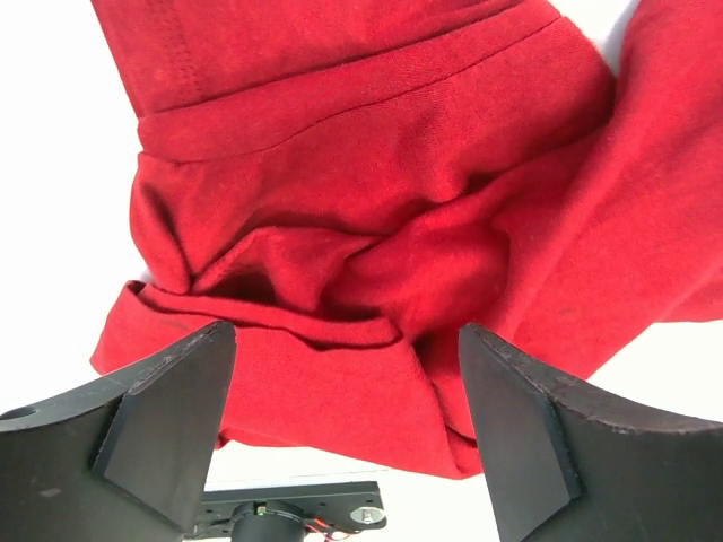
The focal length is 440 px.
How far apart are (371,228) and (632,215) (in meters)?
0.106

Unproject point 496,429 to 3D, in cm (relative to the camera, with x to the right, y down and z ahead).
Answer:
(3.2, 3.7, 10.7)

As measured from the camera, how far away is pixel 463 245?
0.185m

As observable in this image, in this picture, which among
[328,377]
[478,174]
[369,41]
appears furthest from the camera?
[328,377]

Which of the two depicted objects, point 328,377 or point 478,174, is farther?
point 328,377

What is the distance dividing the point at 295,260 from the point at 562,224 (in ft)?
0.351

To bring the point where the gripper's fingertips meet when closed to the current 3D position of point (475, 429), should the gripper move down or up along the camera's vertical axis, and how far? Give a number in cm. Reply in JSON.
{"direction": "down", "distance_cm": 2.8}

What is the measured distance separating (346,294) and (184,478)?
0.111m

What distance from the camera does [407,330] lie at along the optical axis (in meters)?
0.214

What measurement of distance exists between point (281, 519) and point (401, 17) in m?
0.366

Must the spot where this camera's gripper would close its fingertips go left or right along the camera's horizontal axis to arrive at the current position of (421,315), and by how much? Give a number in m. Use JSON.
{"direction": "right", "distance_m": 0.033}

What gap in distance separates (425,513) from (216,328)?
0.348 metres

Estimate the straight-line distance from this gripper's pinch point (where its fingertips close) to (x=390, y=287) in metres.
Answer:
0.053

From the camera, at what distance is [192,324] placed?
8.07 inches

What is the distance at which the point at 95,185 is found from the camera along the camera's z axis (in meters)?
0.199

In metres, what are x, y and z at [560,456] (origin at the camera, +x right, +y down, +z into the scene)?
(0.032, 0.030, 0.072)

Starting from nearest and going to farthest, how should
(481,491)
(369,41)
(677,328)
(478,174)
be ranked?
(369,41) → (478,174) → (677,328) → (481,491)

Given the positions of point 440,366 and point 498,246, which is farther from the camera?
point 440,366

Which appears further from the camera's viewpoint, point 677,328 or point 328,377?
point 677,328

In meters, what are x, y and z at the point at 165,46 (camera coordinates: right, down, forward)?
(-0.073, -0.084, 0.160)

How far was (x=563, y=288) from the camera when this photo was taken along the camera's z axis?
18.7cm

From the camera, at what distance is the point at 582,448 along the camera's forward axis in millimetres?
66

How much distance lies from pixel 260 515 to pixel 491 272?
296 millimetres

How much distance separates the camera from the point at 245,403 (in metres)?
0.232

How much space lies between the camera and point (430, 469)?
26.4cm

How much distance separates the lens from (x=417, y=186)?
187 mm

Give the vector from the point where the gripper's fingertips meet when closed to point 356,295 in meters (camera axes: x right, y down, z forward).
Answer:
(0.002, -0.008, 0.054)
